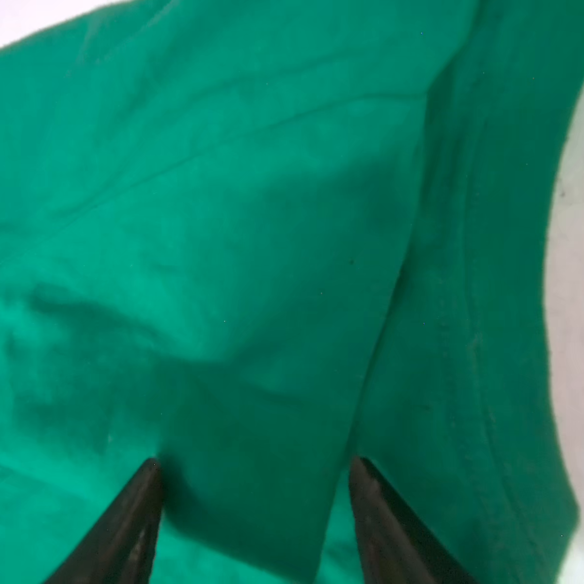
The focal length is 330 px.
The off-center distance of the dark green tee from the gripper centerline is 2.4 centimetres to the left.
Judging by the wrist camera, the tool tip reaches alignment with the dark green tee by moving up.
